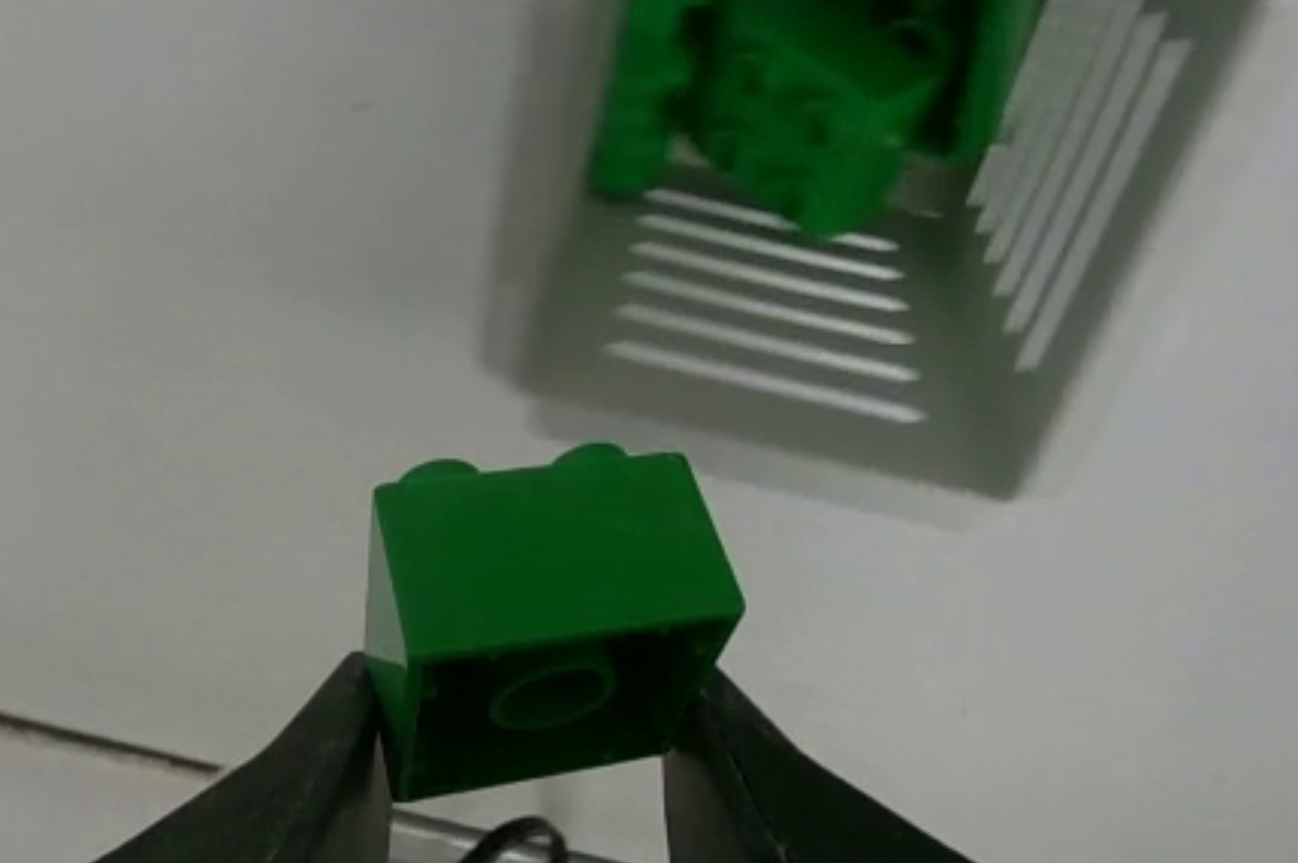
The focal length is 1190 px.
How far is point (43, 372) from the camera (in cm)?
31.8
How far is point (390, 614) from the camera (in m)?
0.112
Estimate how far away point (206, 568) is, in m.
0.351
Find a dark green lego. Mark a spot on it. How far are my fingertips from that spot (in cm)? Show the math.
Where the fingertips would meet: pixel (531, 676), depth ≈ 14.9 cm
Dark green lego: pixel (816, 98), depth ≈ 20.4 cm
Forward = object depth − fingertip depth = 20.4 − 14.9 = 5.5 cm
Right of the fingertips ≈ 4.8 cm
Down from the fingertips ≈ -9.1 cm
Distance = √(forward² + right² + down²) = √(5.5² + 4.8² + (-9.1)²) = 11.7 cm
